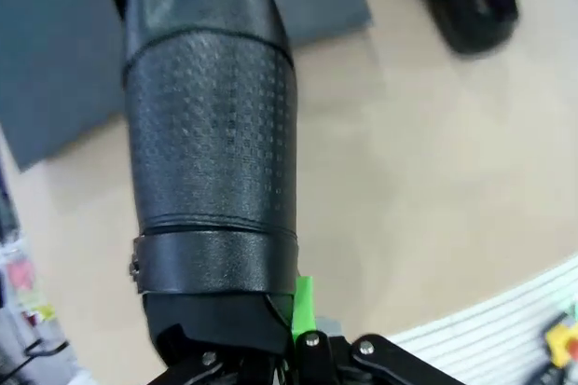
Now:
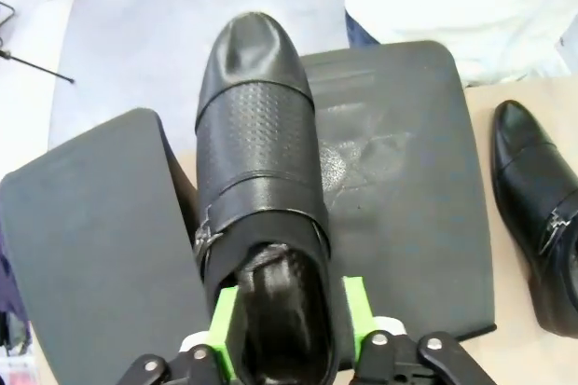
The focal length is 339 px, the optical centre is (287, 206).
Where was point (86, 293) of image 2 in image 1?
[32, 51]
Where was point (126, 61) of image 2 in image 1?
out of view
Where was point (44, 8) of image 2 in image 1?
out of view
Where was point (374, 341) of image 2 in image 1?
on the gripper
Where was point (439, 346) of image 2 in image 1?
on the gripper
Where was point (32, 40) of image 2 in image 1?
out of view
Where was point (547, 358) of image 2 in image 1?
[465, 86]
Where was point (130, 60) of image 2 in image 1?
out of view
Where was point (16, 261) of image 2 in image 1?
out of view
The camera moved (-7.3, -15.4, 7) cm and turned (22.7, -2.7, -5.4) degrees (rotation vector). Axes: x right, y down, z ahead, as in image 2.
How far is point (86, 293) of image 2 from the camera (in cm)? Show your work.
Same point in image 1: (32, 51)
Lens distortion: too large to triangulate
Estimated depth ≈ 26.1 cm
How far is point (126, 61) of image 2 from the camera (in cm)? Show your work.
Same point in image 1: out of view, so can't triangulate
Estimated depth ≈ 139.4 cm
